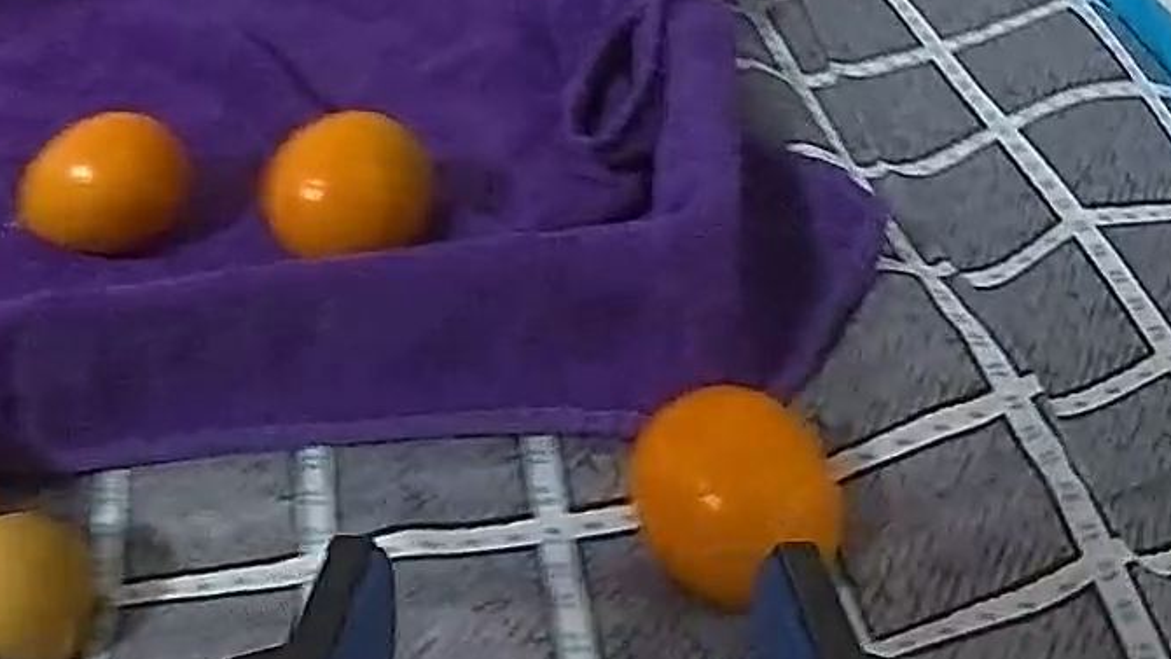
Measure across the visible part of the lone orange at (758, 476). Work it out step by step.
True size ≈ 3.2 cm
Edge pixels: (642, 541), (822, 441)
Apparent size = √((822 − 642)² + (541 − 441)²) = 206 px
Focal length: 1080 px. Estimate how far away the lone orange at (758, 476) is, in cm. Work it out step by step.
Depth = focal length × true size ÷ apparent size = 1080 × 3.2 ÷ 206 = 16.8 cm
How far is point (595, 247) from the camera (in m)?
0.18
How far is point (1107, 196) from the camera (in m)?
0.21
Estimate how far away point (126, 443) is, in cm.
19.3
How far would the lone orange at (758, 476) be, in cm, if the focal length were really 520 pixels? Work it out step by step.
Depth = focal length × true size ÷ apparent size = 520 × 3.2 ÷ 206 = 8.1 cm
